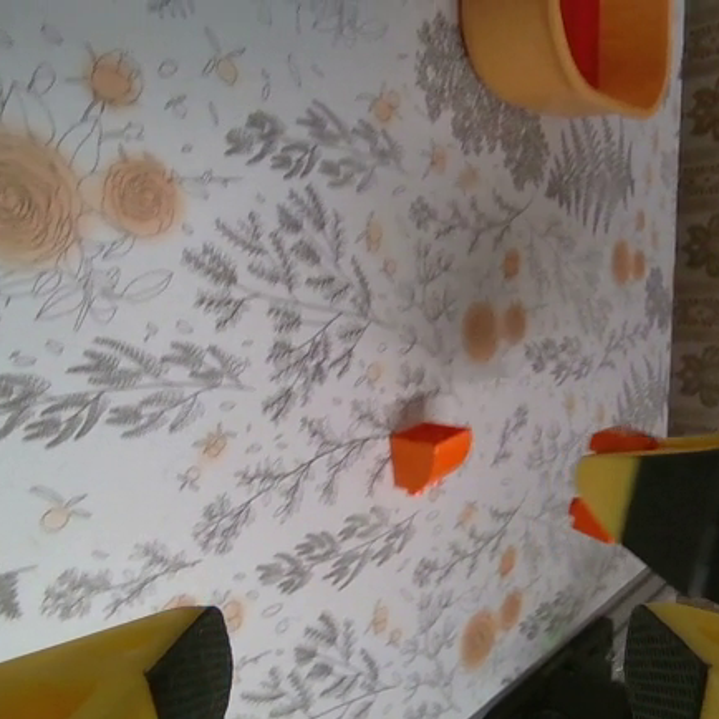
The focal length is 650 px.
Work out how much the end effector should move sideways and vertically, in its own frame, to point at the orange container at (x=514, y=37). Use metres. Right by 0.05 m; up by 0.10 m
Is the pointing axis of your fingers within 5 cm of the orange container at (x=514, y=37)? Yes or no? No
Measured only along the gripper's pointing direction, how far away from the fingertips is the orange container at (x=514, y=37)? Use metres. About 0.31 m
